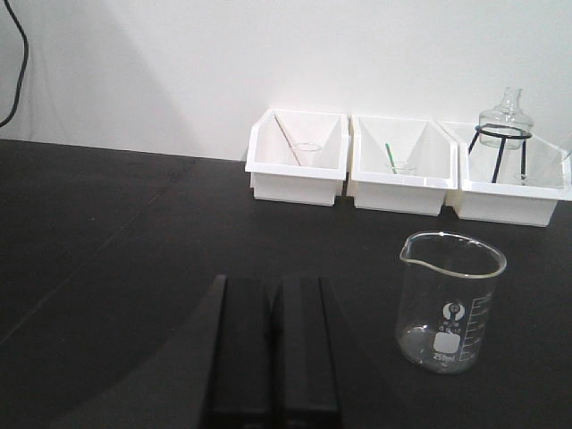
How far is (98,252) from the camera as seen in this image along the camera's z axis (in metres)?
0.54

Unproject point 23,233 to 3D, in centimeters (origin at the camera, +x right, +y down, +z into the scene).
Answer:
(-32.8, 5.0, 57.5)

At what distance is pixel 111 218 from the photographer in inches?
24.74

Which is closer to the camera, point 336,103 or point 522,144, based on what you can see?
point 522,144

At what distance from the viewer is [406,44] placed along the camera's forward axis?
80.3cm

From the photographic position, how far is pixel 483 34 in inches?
30.94

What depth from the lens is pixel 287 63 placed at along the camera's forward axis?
2.736 feet

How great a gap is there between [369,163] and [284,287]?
744 mm

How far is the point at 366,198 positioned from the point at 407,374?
0.36 metres

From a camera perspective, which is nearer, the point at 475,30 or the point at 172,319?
the point at 172,319

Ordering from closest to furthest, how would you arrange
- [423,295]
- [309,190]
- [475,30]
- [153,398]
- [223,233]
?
[153,398] → [423,295] → [223,233] → [309,190] → [475,30]

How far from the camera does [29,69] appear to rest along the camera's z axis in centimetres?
88.5

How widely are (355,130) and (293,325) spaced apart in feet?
2.10

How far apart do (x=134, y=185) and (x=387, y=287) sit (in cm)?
46.2

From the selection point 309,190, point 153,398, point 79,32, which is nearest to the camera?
point 153,398

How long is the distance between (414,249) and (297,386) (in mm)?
327

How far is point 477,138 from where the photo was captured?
72.2 cm

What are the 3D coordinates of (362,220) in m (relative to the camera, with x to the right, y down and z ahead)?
(0.126, 0.038, 0.655)

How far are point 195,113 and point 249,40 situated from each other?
0.18 m

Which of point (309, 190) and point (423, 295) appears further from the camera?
point (309, 190)

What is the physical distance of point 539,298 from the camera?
48.0 cm

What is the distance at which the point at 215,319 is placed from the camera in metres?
0.09

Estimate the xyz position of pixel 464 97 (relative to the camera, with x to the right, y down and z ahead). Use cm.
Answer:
(34.7, -18.0, 82.8)
